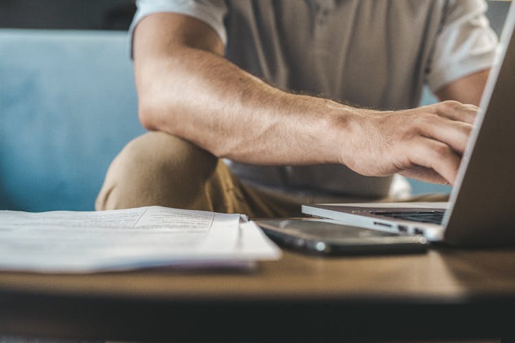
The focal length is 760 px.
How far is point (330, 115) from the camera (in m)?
0.831
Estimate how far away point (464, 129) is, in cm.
67.9
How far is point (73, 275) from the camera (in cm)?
49.5
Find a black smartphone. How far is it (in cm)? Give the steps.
Location: (338, 238)
Endpoints: (255, 221), (427, 247)
Apparent size = √((427 − 255)² + (247 − 221)²) = 174 px
Physical size ≈ 13.5 cm
Depth = focal length × physical size / apparent size = 760 × 13.5 / 174 = 59.0 cm
